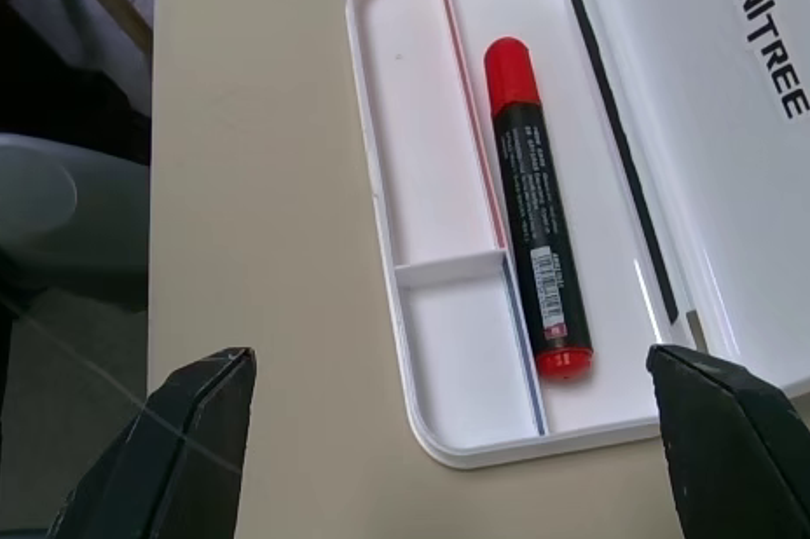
Would the red marker make it through a 1.3 in-wide passage? (yes/no)
Yes
Work out how far the red marker is from the camera's viewpoint. (Unit: inches)
Roughly 8.7 in from the viewpoint.
